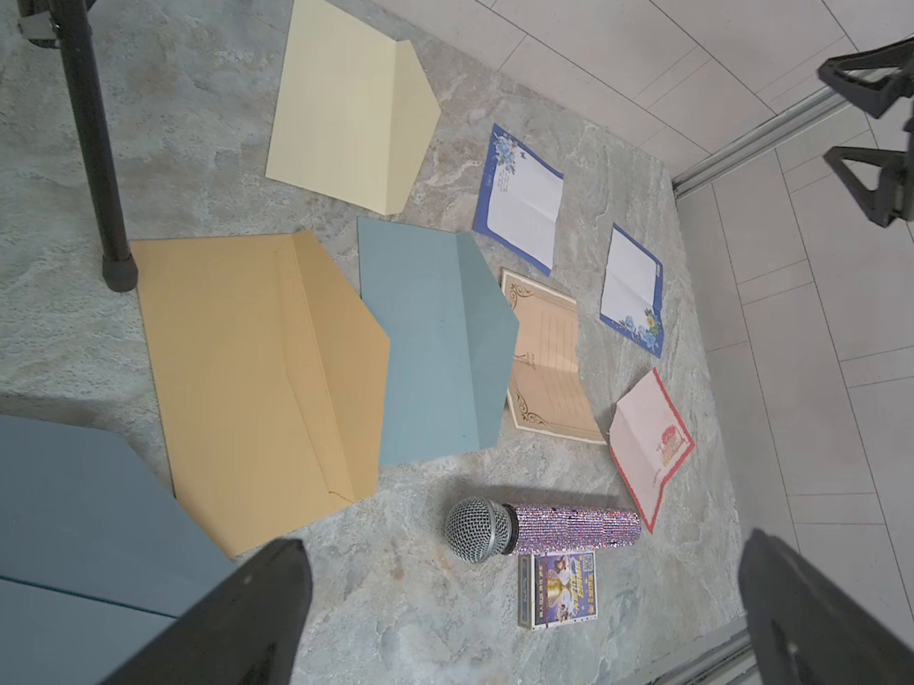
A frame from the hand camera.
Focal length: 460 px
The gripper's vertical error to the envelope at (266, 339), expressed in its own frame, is 10.9 centimetres down.
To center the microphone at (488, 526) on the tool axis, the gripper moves 3.2 centimetres to the left and 25.2 centimetres down.
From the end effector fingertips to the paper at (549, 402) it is 41.5 centimetres.
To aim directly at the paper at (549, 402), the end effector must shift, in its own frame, down.
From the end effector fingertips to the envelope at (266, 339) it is 33.9 centimetres.
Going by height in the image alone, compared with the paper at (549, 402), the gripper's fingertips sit lower.
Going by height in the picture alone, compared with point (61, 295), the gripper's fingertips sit lower.
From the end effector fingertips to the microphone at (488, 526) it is 32.4 centimetres.
